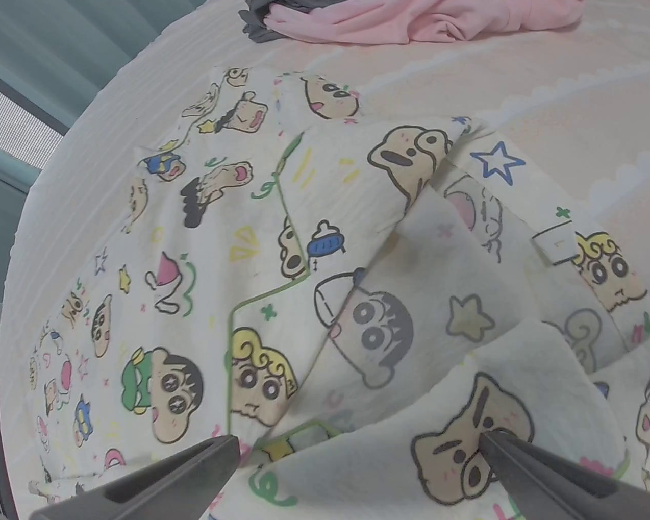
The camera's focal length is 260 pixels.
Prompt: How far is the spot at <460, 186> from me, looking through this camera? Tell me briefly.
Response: It's 12.9 cm away.

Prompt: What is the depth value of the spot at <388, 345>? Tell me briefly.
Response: 10.7 cm, roughly.

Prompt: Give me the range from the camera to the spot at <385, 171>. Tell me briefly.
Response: Depth: 11.8 cm.

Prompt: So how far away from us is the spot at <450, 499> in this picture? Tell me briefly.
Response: About 5.7 cm from the camera.

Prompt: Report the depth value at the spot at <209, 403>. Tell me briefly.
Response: I'd estimate 12.3 cm.

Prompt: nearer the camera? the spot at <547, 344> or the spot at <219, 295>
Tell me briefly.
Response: The closer one is the spot at <547, 344>.

